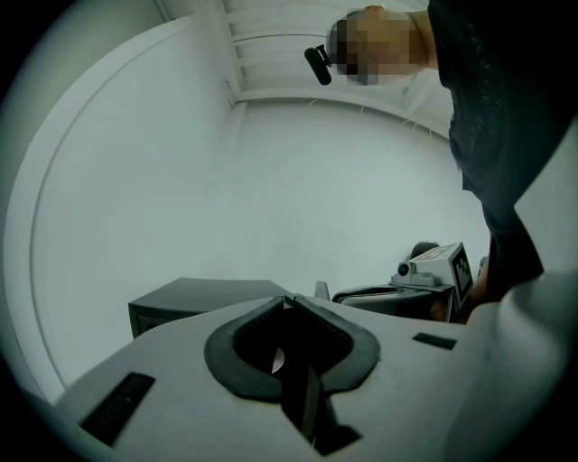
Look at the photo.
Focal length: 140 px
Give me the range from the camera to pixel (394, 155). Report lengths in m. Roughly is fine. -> 1.07m
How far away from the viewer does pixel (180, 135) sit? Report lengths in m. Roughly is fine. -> 0.58m
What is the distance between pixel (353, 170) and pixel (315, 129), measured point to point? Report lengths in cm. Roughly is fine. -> 56cm
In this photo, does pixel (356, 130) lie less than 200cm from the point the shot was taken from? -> yes
